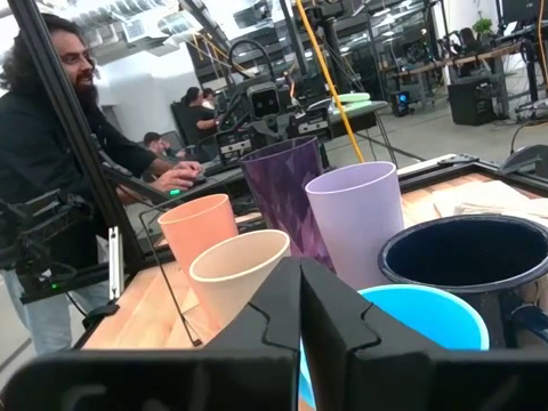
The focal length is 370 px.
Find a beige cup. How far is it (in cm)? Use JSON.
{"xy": [251, 256], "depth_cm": 32.9}
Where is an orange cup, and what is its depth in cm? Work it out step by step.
Position in the image: (198, 226)
Edge pixels: (170, 248), (233, 217)
Size in pixels = √((233 − 170)² + (248 − 217)²) = 70 px
Real size ≈ 7.0 cm
Distance from the camera = focal length × real size / size in pixels = 370 × 7.0 / 70 = 37.0 cm
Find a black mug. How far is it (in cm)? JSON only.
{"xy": [482, 256], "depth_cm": 26.9}
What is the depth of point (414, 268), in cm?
28.0
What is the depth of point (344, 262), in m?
0.31
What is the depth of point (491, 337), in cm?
19.8
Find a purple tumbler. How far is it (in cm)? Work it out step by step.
Position in the image: (353, 193)
Edge pixels: (322, 234), (402, 217)
Size in pixels = √((402 − 322)² + (234 − 217)²) = 82 px
Real size ≈ 6.5 cm
Distance from the camera = focal length × real size / size in pixels = 370 × 6.5 / 82 = 29.3 cm
